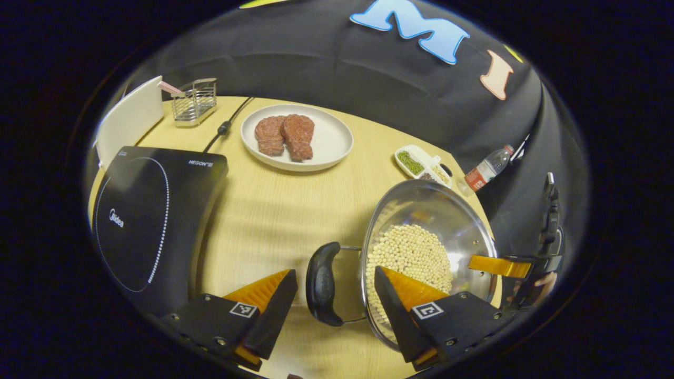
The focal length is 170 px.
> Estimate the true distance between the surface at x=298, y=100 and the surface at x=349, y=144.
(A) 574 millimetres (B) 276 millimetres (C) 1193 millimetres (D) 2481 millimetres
(B)
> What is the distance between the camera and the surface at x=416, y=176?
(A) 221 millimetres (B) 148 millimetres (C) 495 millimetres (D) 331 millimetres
(D)
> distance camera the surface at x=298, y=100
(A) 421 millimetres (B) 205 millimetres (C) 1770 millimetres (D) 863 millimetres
(A)
